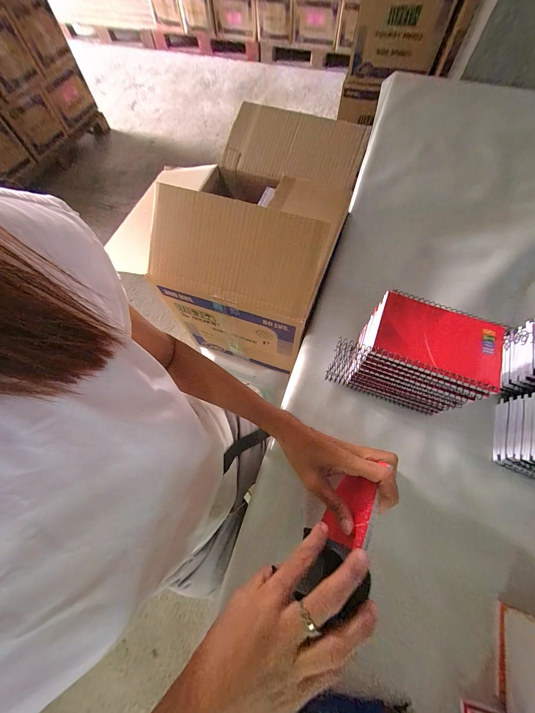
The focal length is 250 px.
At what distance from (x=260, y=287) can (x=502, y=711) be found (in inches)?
21.22

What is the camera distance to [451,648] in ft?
0.895

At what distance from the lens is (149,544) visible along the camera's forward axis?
0.223 metres

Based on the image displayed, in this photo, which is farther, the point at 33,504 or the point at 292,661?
the point at 292,661

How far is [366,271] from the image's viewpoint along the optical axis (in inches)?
18.23

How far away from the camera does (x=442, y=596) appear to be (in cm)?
28.7

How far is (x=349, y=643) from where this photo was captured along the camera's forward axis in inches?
6.91

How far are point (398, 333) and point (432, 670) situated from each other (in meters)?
0.359

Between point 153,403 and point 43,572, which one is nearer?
point 43,572

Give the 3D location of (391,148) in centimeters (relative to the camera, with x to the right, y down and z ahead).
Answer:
(30.2, -50.6, 61.3)

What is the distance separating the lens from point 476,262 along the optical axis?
48.0 cm

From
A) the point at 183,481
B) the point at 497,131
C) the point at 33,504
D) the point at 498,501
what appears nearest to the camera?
the point at 33,504

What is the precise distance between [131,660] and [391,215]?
5.119 ft

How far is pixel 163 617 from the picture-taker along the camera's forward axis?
0.933 meters

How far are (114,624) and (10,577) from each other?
0.325 ft

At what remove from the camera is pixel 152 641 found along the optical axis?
0.905 m

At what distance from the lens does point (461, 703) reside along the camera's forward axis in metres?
0.258

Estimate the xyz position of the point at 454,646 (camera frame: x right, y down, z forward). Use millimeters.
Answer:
(202, 314, 274)

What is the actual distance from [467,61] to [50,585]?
63.11 inches

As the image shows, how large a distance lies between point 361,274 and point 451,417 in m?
0.275

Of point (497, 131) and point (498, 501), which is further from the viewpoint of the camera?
point (497, 131)

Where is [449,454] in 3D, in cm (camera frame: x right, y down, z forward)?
(25.1, 13.5, 34.9)

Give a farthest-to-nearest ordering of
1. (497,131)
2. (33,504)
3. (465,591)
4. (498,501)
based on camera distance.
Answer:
1. (497,131)
2. (498,501)
3. (465,591)
4. (33,504)
